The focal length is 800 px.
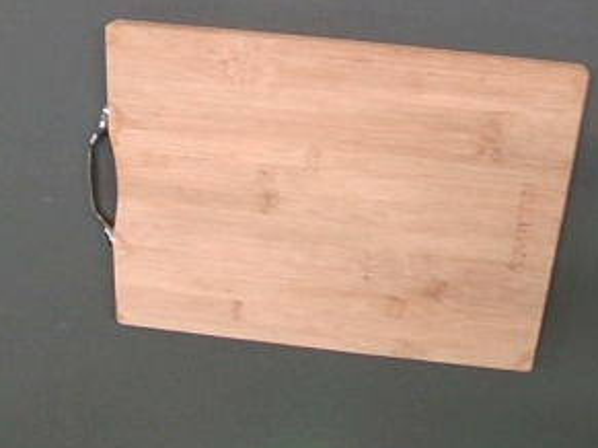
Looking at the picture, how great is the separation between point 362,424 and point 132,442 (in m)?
0.205

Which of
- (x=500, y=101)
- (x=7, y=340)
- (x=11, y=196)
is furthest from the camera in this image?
(x=7, y=340)

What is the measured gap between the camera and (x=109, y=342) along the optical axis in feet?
2.204

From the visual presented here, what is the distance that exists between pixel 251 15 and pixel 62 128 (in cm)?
17.0

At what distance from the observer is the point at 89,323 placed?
66.7cm

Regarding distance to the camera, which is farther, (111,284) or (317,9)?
(111,284)

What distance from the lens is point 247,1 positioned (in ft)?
1.797

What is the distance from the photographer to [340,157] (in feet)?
1.855

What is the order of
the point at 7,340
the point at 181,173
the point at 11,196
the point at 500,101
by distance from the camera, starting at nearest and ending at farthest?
the point at 500,101 → the point at 181,173 → the point at 11,196 → the point at 7,340

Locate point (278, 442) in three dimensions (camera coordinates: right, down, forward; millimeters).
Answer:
(-17, 187, 686)

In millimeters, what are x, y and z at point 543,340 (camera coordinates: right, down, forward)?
(191, 91, 611)

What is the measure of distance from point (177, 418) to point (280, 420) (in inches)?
3.52

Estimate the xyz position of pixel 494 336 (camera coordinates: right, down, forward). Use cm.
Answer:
(15.0, 8.6, 60.3)

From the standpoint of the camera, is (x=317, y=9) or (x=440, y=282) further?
(x=440, y=282)

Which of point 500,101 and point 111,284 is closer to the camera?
point 500,101

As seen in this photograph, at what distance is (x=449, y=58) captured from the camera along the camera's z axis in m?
0.529

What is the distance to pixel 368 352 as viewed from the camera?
0.624m

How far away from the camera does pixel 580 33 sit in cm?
52.2

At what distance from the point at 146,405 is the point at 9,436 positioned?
137 mm

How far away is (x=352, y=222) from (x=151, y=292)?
17.2 cm

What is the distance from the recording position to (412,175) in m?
0.563

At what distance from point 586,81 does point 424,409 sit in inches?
11.63

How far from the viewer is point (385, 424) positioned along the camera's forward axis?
663 millimetres
